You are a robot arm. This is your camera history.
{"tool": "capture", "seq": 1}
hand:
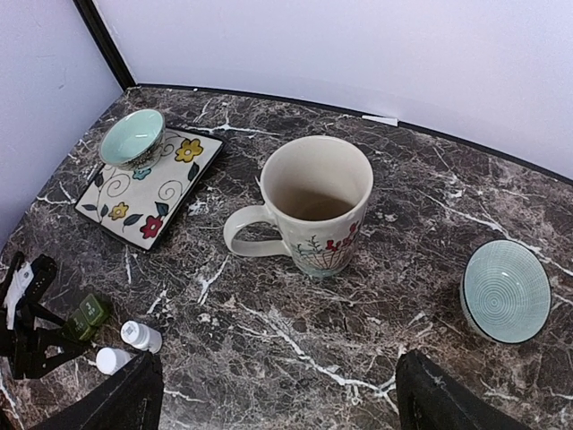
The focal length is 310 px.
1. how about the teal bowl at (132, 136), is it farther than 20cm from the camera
yes
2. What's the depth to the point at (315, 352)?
about 30.0cm
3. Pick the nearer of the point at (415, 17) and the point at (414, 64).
the point at (415, 17)
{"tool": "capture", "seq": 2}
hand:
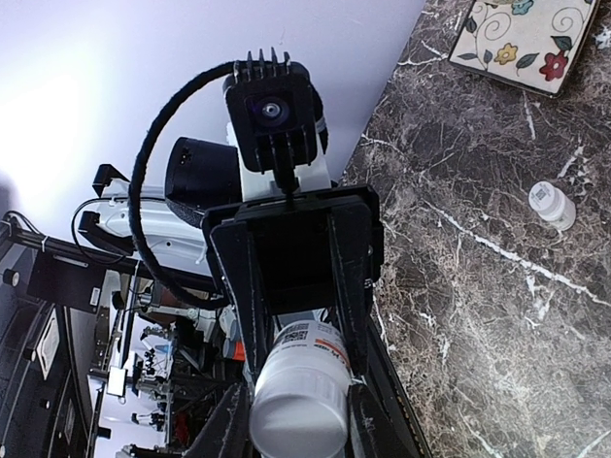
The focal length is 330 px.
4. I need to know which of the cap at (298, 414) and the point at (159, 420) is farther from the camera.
the point at (159, 420)
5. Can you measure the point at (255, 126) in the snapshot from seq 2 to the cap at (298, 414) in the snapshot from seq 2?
about 11.0cm
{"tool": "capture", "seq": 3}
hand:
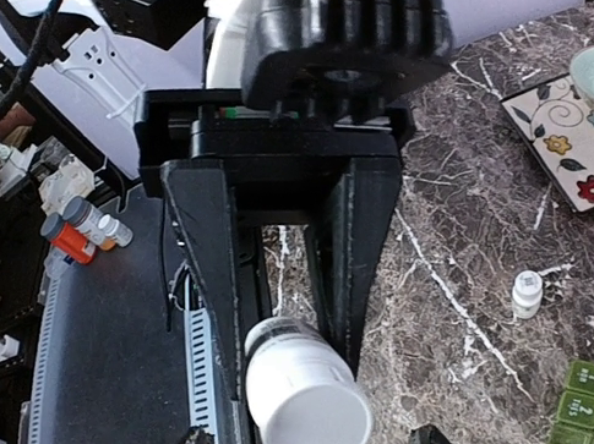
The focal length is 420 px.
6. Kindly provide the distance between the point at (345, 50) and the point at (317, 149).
about 7.4cm
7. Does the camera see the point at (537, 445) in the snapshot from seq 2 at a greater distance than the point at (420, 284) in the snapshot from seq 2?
no
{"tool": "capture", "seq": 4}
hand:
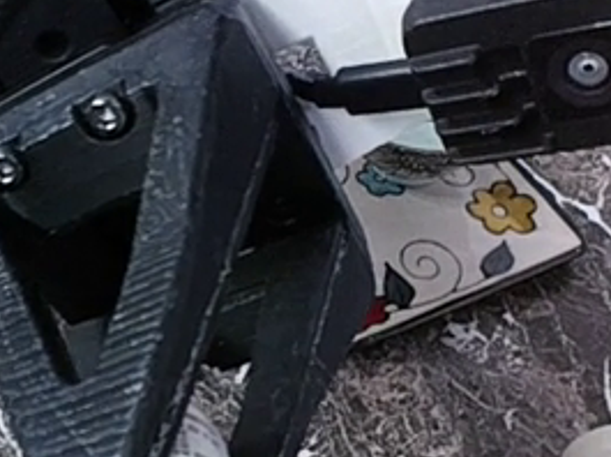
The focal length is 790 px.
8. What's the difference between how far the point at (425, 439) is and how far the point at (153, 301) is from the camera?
about 32.0cm
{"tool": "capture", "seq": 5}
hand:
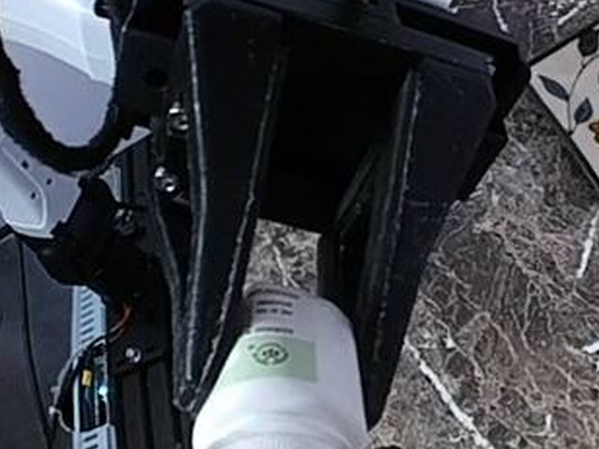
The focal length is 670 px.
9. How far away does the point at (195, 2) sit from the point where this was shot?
about 13.1cm
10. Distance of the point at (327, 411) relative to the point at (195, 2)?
about 8.5cm
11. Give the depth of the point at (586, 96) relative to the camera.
about 49.8cm
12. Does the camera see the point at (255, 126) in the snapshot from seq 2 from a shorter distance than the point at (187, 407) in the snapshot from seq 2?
yes
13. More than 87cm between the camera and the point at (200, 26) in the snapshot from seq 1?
no
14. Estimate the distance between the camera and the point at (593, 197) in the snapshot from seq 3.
about 38.0cm
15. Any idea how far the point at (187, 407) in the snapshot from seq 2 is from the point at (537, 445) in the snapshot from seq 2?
about 336.0cm
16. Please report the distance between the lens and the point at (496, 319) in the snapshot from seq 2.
about 28.5cm
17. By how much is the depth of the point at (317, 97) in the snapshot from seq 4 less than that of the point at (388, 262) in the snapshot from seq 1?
17.4cm
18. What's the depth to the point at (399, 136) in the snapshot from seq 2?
about 51.9cm
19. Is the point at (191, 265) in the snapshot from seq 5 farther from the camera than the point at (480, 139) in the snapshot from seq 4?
no
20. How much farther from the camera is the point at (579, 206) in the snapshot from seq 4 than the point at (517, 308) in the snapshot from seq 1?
31.1cm
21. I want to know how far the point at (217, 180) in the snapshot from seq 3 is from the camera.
about 12.7cm
